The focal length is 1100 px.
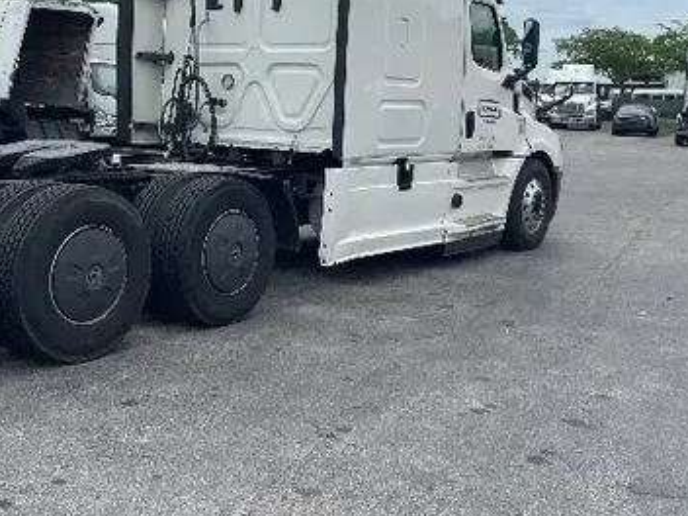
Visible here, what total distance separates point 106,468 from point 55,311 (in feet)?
4.81

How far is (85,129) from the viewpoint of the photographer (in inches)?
724

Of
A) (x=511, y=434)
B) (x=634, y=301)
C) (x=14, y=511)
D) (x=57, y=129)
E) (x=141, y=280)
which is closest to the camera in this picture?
(x=14, y=511)

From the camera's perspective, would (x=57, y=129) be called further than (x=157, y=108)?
Yes

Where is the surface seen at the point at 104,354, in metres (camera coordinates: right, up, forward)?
(-1.34, -0.54, 6.10)

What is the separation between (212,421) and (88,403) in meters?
0.65

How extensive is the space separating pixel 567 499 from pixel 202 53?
5200 millimetres

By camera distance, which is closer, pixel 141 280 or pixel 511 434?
pixel 511 434

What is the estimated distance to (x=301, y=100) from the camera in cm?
799

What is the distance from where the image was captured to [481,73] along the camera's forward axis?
9523mm

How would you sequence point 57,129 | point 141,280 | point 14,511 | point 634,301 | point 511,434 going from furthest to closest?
point 57,129
point 634,301
point 141,280
point 511,434
point 14,511

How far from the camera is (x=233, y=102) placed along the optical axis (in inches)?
329

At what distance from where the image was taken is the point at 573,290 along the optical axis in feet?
28.8

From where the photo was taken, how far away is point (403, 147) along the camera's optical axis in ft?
27.9

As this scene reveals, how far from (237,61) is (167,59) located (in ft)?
2.37

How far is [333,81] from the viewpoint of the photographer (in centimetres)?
778

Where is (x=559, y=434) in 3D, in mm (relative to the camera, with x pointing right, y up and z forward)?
(985, -805, 5168)

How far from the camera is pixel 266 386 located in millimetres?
5739

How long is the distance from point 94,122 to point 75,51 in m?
1.28

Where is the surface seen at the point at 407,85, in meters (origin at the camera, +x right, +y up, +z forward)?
(0.49, 1.34, 8.46)

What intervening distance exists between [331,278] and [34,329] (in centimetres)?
356

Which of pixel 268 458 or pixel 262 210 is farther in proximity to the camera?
pixel 262 210

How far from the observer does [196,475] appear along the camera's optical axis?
4.45m
